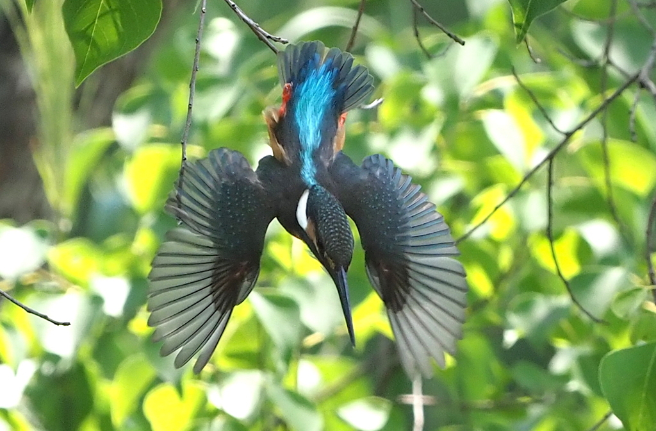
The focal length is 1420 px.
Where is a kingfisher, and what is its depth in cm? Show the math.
Pixel: (307, 215)
Edges: (166, 207), (449, 231)
Size in pixels = sqrt((449 - 166)**2 + (231 - 207)**2) = 284 px
Real size ~ 11.3 cm
Depth = focal length * real size / size in pixels = 1420 * 11.3 / 284 = 56.5 cm
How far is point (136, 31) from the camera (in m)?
0.496
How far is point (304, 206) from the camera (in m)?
0.533
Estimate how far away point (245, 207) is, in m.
0.546
